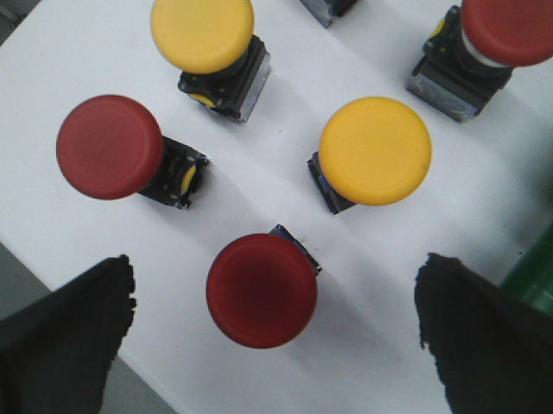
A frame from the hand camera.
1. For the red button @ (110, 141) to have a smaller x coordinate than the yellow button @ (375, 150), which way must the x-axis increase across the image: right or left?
right
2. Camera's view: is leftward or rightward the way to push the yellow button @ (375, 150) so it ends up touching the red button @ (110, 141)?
leftward
